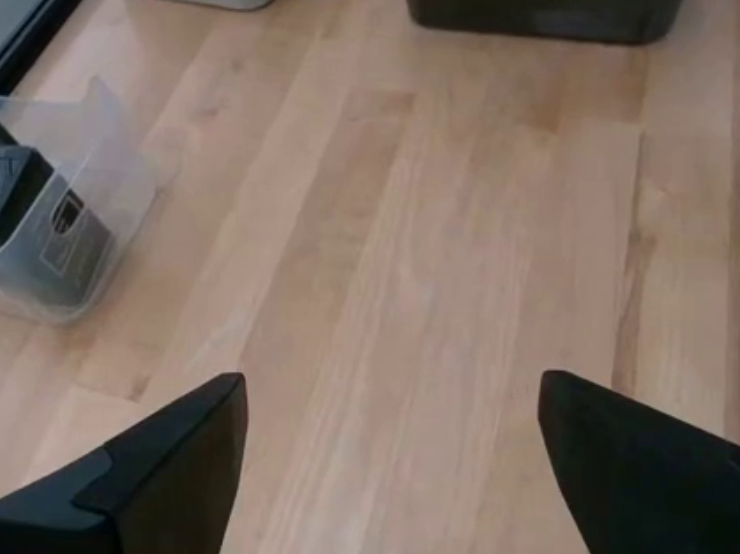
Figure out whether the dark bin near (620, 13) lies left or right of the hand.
Right

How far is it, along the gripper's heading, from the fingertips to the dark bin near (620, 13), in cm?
About 29.4 cm

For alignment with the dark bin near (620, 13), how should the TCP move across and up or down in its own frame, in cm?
16.6 cm to the right, 10.5 cm up

